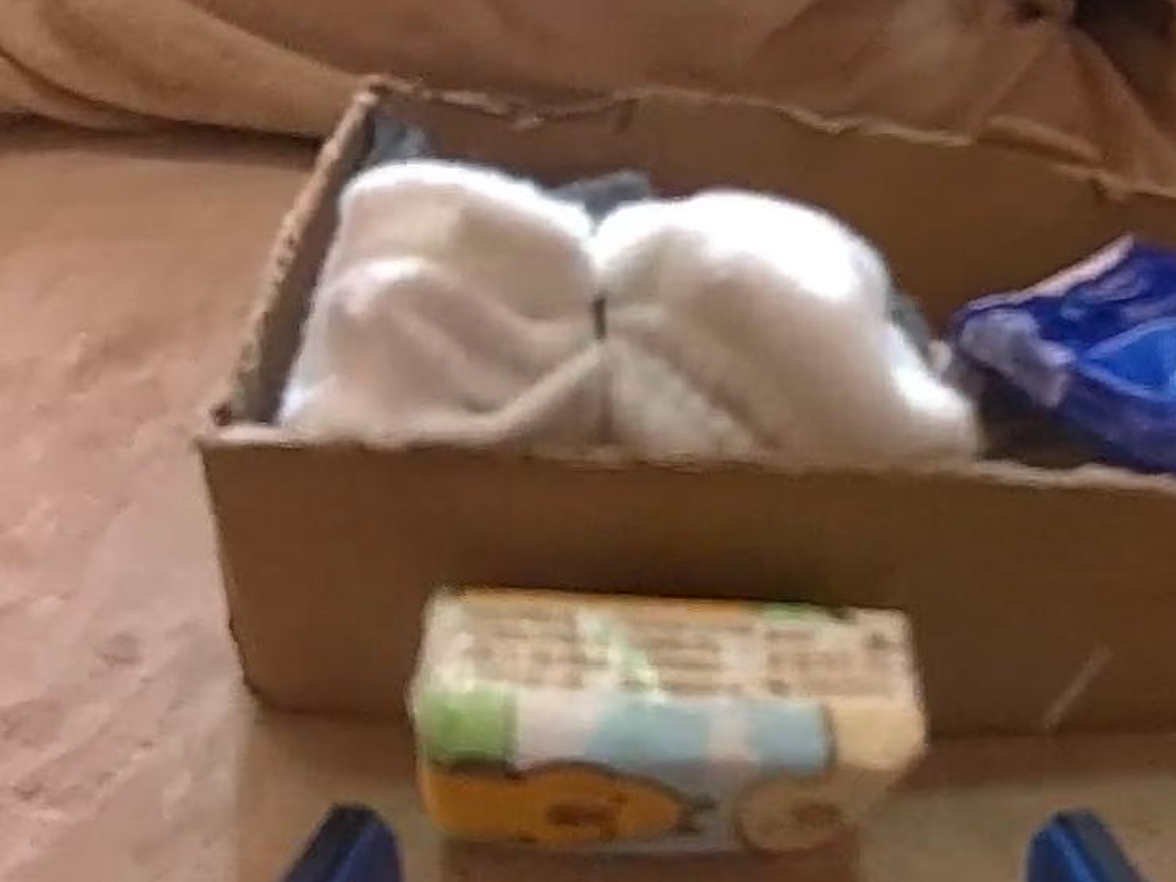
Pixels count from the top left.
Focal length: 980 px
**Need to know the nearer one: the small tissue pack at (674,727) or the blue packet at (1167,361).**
The small tissue pack

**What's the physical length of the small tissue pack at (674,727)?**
2.6 in

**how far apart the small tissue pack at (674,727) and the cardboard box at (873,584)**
1.4 in

